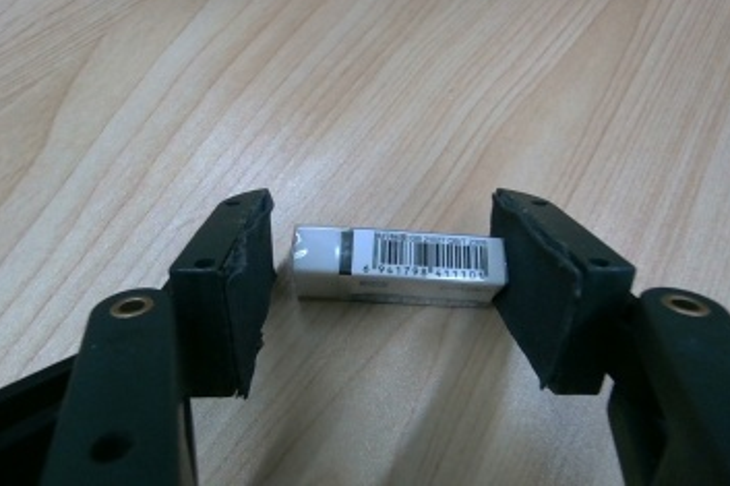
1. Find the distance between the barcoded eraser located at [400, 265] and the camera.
8.6cm
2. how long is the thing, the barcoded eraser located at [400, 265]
4.3cm
